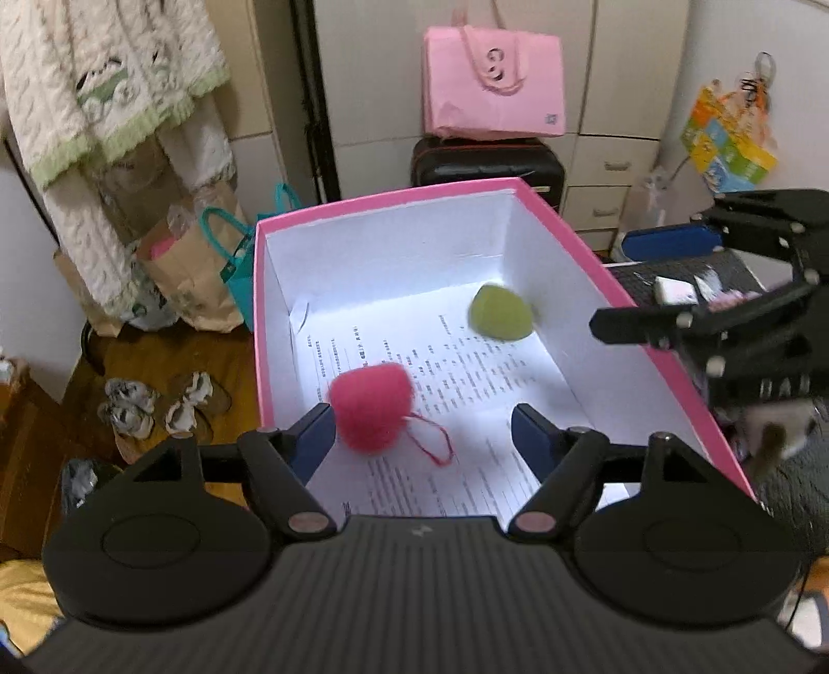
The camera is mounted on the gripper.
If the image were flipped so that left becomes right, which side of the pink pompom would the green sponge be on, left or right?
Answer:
Left.
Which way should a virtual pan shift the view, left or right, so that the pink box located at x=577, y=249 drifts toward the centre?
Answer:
Right.
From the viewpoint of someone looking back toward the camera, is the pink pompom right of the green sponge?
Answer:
Yes.
